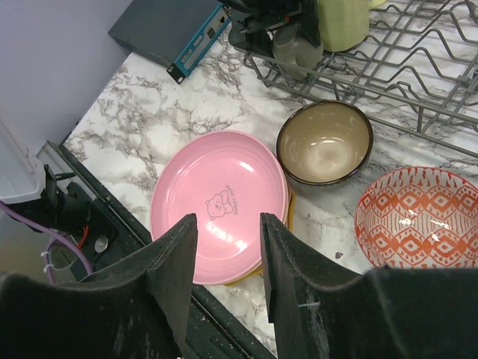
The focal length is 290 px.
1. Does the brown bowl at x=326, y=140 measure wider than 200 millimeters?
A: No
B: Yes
A: No
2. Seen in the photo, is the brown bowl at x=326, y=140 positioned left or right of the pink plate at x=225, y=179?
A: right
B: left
A: right
